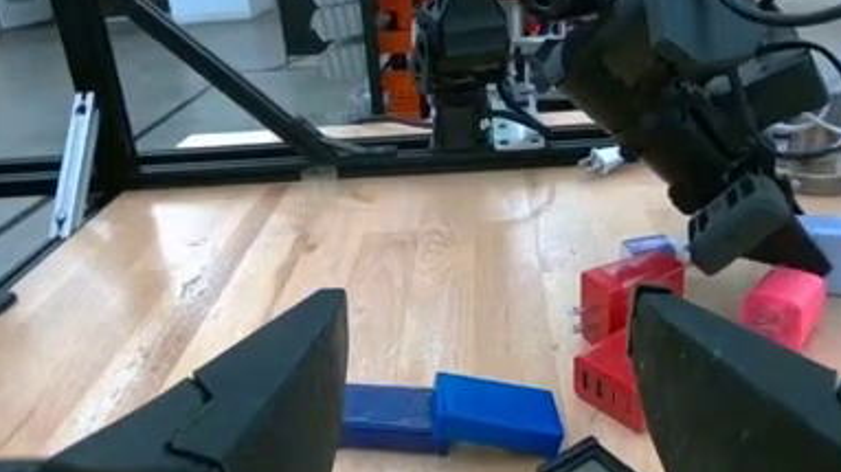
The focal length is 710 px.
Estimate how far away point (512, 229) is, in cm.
58.1
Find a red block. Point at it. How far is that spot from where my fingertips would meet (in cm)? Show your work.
Where the fingertips would meet: at (486, 318), depth ≈ 10.9 cm
Red block: at (782, 308), depth ≈ 39.0 cm
Ahead = object depth - fingertip depth = 39.0 - 10.9 = 28.1 cm
Right of the fingertips ≈ 19.1 cm
Down from the fingertips ≈ 4.3 cm
Total distance = √(ahead² + right² + down²) = √(28.1² + 19.1² + 4.3²) = 34.2 cm
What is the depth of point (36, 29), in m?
5.33
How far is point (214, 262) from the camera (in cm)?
57.2
